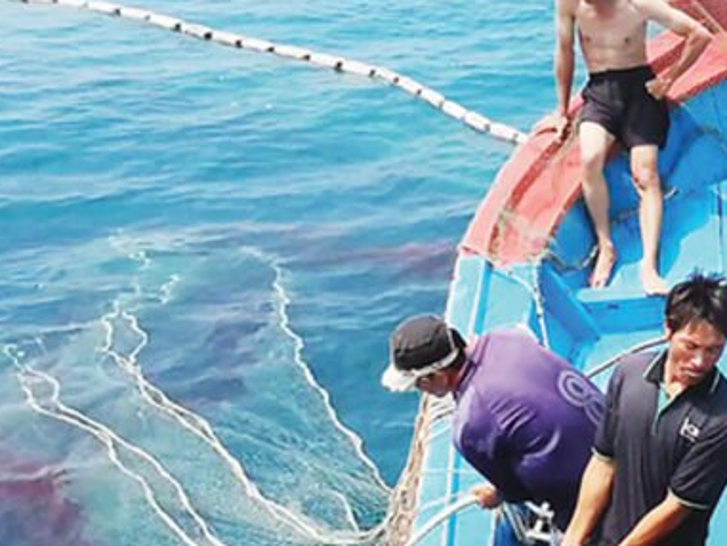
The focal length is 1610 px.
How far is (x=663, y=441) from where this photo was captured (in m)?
4.19

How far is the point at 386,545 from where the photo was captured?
621 cm

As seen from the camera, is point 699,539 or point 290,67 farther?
point 290,67

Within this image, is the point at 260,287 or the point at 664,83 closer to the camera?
the point at 664,83

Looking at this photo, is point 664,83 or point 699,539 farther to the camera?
point 664,83

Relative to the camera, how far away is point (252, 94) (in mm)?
17805

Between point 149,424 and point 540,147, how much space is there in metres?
3.13

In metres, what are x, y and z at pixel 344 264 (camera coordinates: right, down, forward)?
(-0.15, -0.07, 12.83)

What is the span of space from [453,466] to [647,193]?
2.50m

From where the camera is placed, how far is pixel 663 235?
850 cm

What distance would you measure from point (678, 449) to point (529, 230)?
3777 mm

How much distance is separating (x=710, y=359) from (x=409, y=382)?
109 centimetres

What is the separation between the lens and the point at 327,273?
12.7 m

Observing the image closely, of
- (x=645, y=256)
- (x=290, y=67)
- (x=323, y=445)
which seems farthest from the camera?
(x=290, y=67)

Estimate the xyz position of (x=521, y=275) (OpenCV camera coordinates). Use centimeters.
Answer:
(72, 1, 741)

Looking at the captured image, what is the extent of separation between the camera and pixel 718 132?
911cm

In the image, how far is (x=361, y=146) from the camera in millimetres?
15836

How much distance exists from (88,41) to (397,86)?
4.63 m

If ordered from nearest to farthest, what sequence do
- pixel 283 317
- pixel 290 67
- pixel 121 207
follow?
pixel 283 317, pixel 121 207, pixel 290 67

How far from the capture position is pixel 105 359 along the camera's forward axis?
11.2 metres

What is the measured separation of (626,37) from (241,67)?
11.0 m

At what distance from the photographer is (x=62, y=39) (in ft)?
65.8

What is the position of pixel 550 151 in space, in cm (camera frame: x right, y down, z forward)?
(97, -63, 847)
